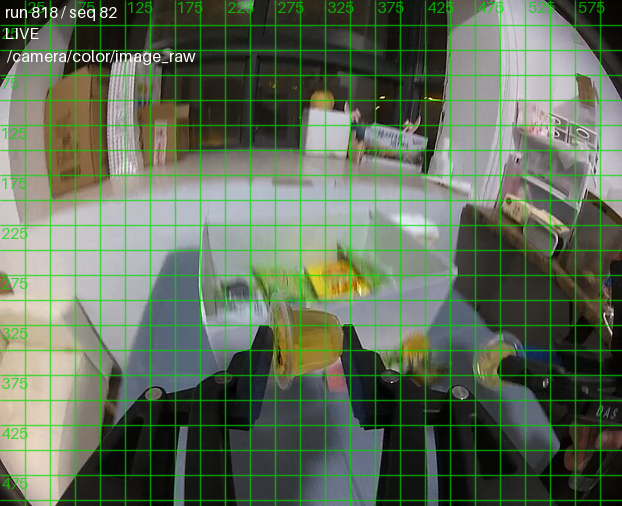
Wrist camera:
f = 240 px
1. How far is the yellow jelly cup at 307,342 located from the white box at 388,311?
155 millimetres
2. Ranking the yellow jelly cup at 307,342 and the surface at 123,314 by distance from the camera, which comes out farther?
the surface at 123,314
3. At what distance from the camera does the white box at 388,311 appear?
231 millimetres
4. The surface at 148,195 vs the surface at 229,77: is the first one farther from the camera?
nope
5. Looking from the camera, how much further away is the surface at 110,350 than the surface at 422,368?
358 millimetres
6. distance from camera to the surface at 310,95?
818 millimetres
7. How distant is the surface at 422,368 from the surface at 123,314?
733 millimetres
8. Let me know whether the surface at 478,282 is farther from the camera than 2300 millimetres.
nope
